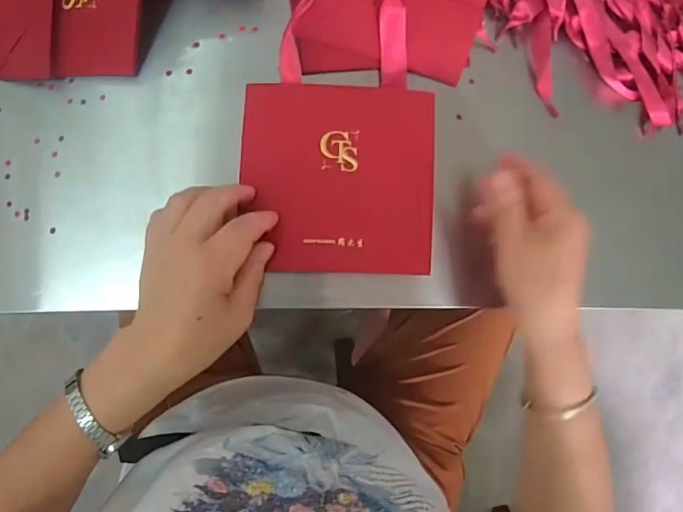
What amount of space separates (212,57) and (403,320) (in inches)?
13.52

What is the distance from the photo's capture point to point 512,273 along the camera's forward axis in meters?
0.295

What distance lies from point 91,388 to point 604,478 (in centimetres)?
36.3

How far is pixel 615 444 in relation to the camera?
1256 millimetres

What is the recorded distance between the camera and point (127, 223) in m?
0.335

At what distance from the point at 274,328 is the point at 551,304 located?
2.929ft

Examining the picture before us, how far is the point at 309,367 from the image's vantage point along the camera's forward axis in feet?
3.705

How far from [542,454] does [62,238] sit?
15.38 inches

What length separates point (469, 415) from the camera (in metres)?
0.515

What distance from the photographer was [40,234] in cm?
32.5

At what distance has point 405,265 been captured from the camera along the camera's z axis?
1.153 ft

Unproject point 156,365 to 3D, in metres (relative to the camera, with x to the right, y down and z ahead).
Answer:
(-0.113, 0.064, 0.275)

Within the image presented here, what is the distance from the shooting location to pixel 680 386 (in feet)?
4.268

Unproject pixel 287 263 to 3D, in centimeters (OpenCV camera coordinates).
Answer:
(-3.8, 0.5, 34.1)

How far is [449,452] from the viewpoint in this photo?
506 millimetres

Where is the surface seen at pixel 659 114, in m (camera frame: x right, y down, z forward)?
(0.309, -0.152, 0.390)
